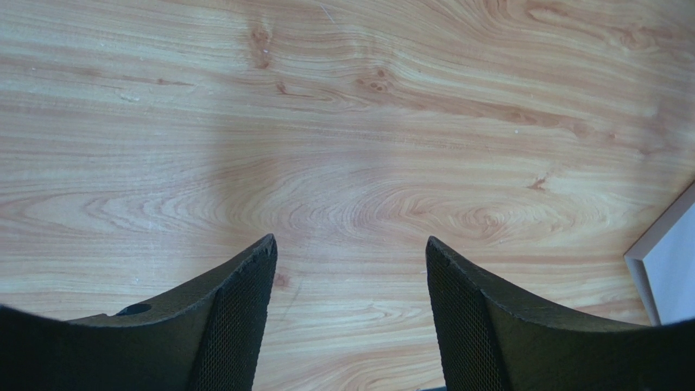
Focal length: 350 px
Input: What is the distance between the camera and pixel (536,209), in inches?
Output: Roughly 13.8 inches.
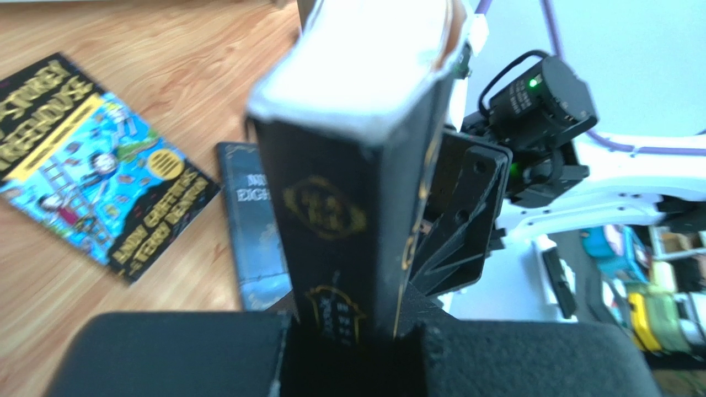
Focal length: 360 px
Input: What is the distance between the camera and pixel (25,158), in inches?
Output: Roughly 12.0 inches.
